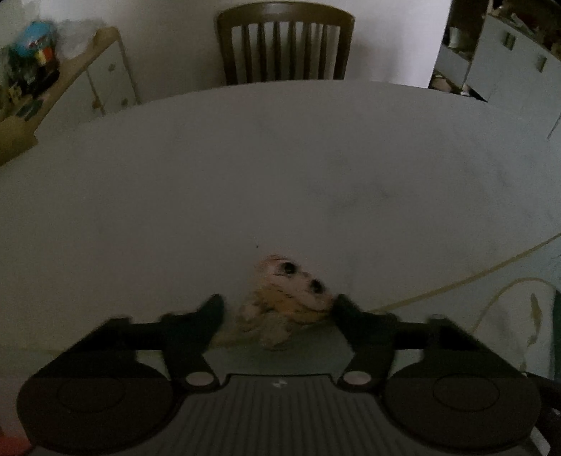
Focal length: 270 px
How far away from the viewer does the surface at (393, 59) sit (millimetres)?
About 896 mm.
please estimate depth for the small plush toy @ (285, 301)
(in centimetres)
About 14.1 cm.
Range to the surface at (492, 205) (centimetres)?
About 20.9 cm.
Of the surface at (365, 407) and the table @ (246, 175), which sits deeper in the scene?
The table @ (246, 175).
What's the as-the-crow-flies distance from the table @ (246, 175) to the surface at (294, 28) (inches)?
About 32.9 in.
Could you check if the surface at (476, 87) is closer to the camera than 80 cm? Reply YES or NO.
NO.
